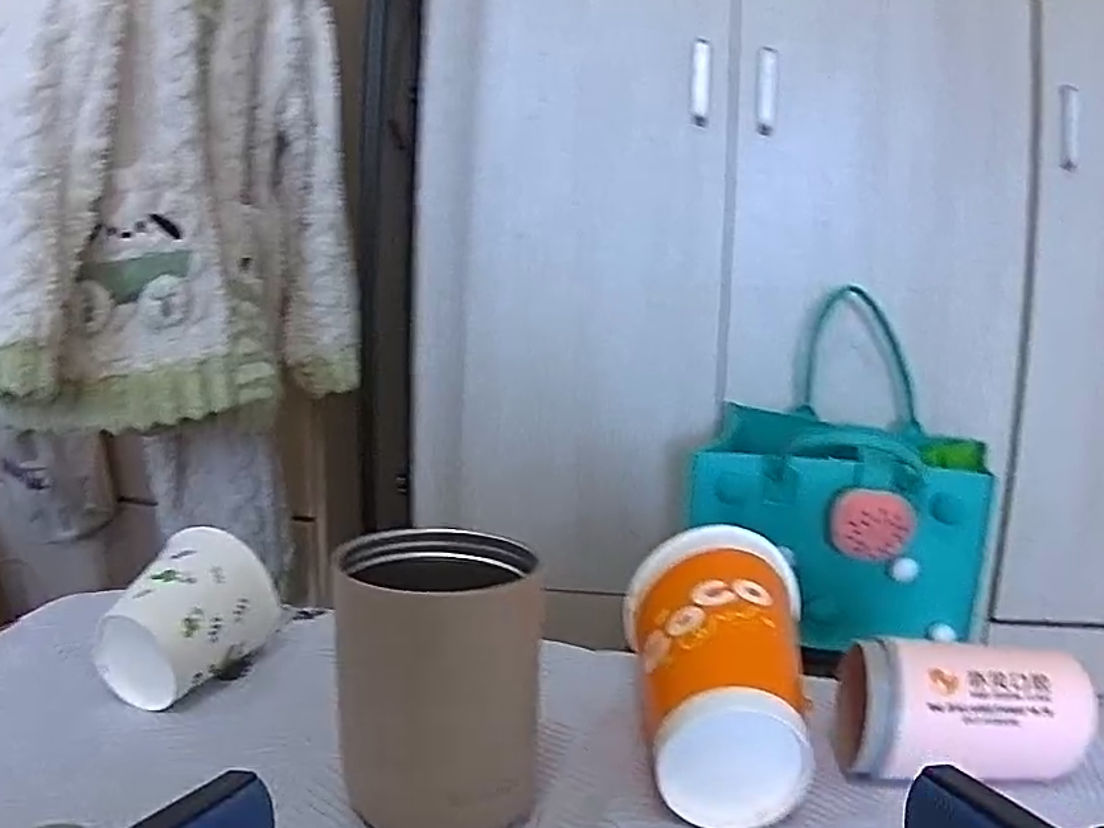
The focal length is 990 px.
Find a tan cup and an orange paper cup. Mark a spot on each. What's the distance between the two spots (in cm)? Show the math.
Tan cup: pixel (440, 687), depth ≈ 33.3 cm
Orange paper cup: pixel (725, 680), depth ≈ 37.5 cm
Gap across the image ≈ 10.3 cm
Depth gap = 37.5 − 33.3 = 4.2 cm
Distance = √(gap across the image² + depth gap²) = √(10.3² + 4.2²) = 11.1 cm
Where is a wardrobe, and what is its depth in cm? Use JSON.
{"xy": [841, 164], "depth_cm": 101.5}
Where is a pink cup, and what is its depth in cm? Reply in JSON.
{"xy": [973, 709], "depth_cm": 39.3}
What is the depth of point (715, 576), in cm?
44.0
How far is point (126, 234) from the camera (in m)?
0.778
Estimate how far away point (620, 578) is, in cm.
117.4
